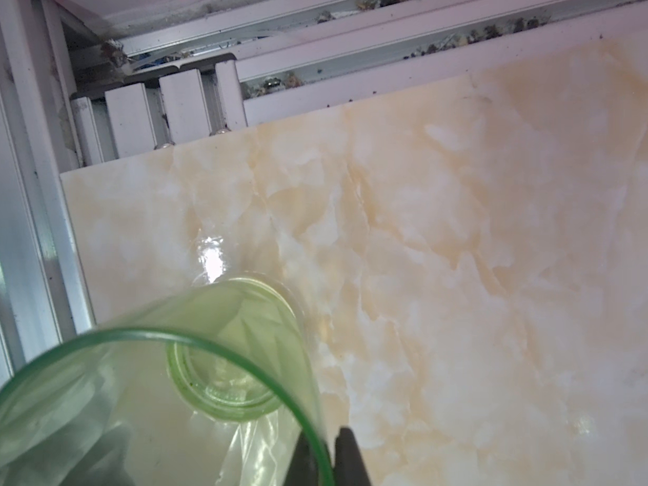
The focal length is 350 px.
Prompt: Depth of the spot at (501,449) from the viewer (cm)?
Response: 16.7

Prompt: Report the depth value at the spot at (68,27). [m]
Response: 0.196

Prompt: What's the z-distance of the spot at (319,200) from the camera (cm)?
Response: 16.3

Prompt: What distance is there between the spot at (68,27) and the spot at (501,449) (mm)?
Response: 306

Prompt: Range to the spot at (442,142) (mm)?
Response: 158

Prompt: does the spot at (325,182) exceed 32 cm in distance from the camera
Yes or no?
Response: No

